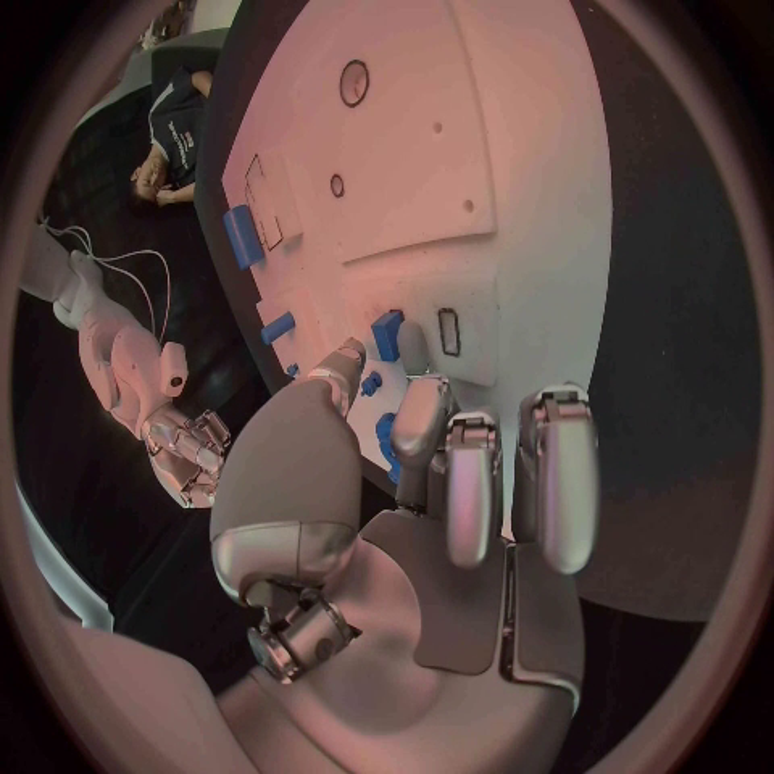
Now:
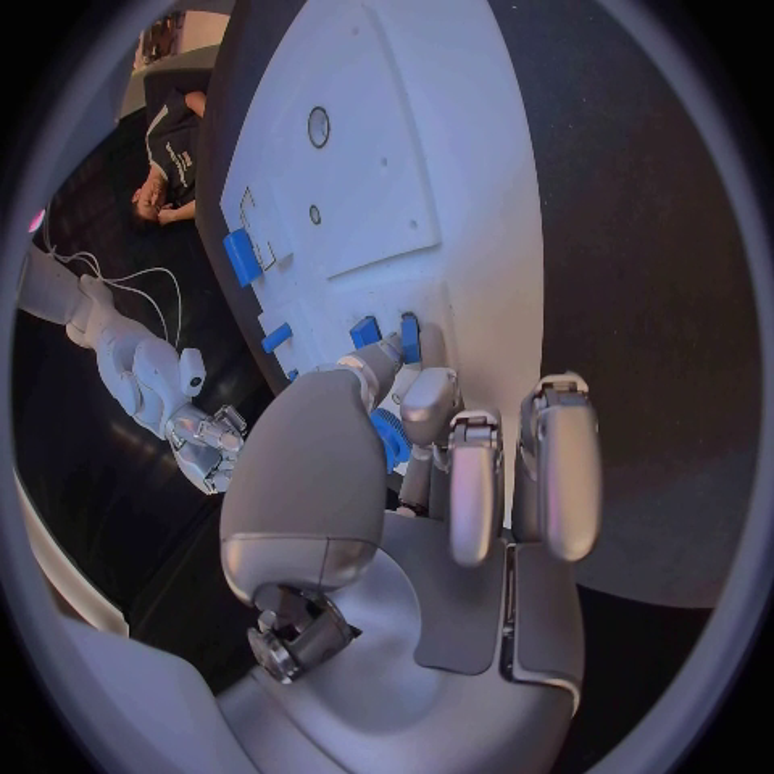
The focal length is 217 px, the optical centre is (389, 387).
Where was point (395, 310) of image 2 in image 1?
[430, 304]
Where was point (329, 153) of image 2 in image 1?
[365, 115]
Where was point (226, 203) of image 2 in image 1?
[229, 176]
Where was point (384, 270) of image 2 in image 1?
[420, 256]
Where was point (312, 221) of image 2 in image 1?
[332, 194]
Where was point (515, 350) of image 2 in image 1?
[564, 363]
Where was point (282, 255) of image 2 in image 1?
[291, 234]
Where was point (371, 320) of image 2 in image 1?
[397, 314]
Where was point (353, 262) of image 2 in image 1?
[383, 243]
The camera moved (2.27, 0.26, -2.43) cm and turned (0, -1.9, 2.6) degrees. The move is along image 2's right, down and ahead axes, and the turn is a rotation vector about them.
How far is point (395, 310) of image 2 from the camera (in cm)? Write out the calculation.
Same point in image 1: (430, 304)
Lens distortion: too large to triangulate
Estimated depth ≈ 14.6 cm
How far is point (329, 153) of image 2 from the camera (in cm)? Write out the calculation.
Same point in image 1: (365, 115)
Lens distortion: too large to triangulate
Estimated depth ≈ 10.8 cm
